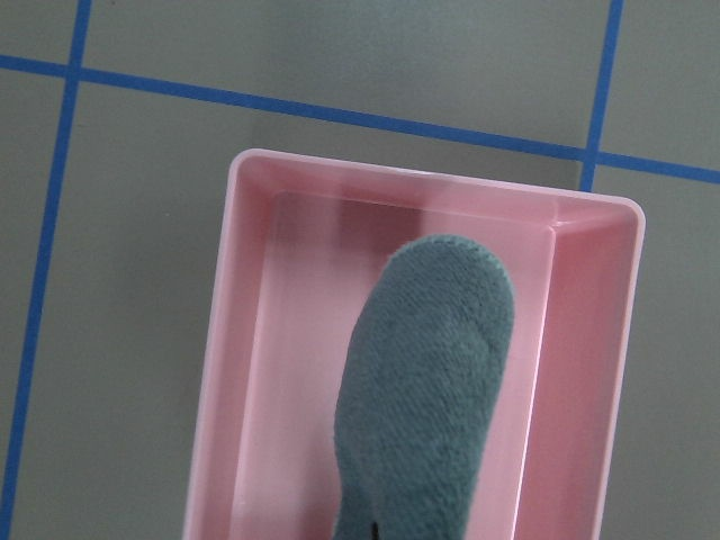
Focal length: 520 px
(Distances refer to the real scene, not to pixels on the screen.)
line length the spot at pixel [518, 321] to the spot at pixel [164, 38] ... 35.3 cm
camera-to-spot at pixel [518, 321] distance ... 41.6 cm
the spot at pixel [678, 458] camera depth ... 42.4 cm
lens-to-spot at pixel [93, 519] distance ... 41.0 cm
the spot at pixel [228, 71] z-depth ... 40.2 cm
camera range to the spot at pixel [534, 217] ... 39.0 cm
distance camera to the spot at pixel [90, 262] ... 40.3 cm
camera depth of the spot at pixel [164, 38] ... 39.9 cm
